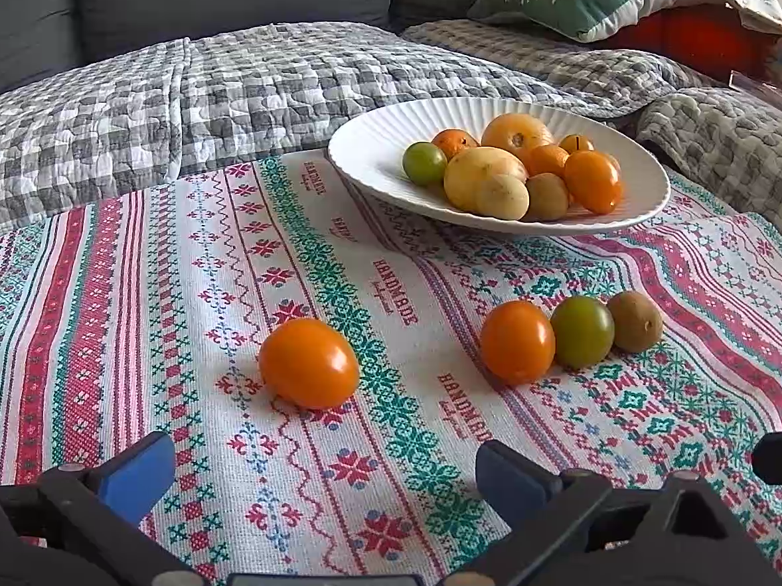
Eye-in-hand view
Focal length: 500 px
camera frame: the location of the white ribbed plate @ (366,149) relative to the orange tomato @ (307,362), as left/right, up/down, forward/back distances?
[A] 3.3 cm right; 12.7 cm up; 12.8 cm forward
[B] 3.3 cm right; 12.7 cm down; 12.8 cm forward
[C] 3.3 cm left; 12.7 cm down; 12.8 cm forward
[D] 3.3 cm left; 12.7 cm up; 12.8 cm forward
[A] 3.3 cm right; 12.7 cm up; 12.8 cm forward
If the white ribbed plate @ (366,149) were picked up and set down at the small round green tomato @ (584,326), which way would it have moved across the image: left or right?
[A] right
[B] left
[A] right
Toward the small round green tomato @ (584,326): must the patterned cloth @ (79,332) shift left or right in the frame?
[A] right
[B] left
[A] right
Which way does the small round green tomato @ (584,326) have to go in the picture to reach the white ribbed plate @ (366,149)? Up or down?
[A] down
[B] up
[B] up
